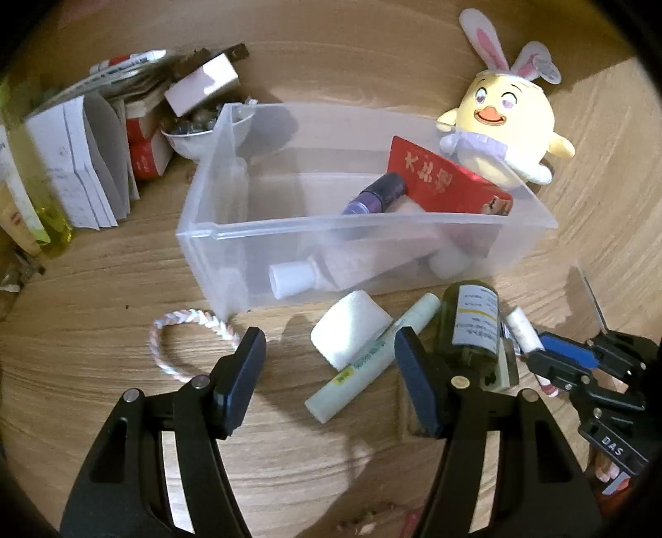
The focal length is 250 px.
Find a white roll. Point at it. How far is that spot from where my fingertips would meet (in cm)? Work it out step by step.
Where the fingertips would meet: pixel (330, 333), depth ≈ 13.1 cm
White roll: pixel (355, 322), depth ≈ 11.8 cm
Forward = object depth - fingertip depth = 11.8 - 13.1 = -1.3 cm
Right of the fingertips ≈ 1.2 cm
Down from the fingertips ≈ -0.9 cm
Straight-line distance = sqrt(forward^2 + right^2 + down^2) = sqrt((-1.3)^2 + 1.2^2 + (-0.9)^2) = 2.0 cm
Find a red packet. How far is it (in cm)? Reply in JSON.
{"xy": [440, 186], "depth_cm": 19.6}
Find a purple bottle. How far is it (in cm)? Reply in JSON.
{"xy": [375, 198], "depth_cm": 19.5}
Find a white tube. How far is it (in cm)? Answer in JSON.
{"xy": [366, 368], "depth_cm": 12.6}
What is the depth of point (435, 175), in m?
0.20
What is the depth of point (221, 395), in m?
0.07
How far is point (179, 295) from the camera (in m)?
0.15
